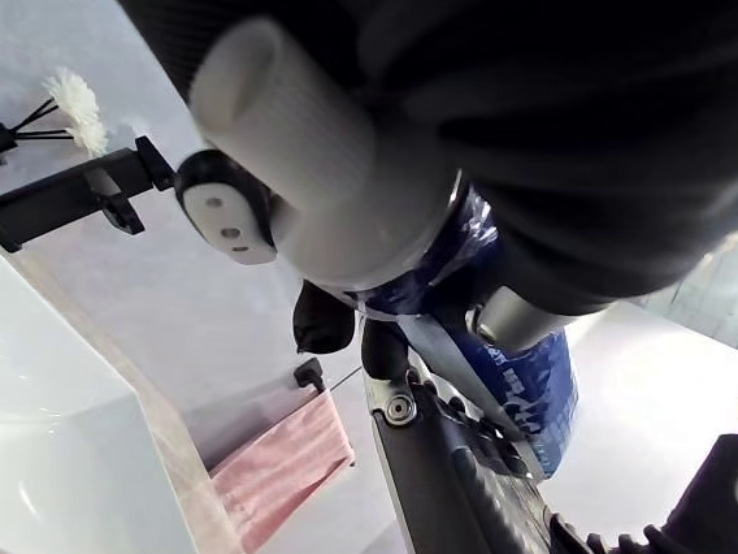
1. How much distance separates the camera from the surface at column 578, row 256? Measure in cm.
6.4 cm
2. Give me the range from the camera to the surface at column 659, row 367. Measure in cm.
156.3 cm
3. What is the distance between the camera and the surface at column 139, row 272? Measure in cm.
54.4 cm
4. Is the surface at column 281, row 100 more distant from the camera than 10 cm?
nope
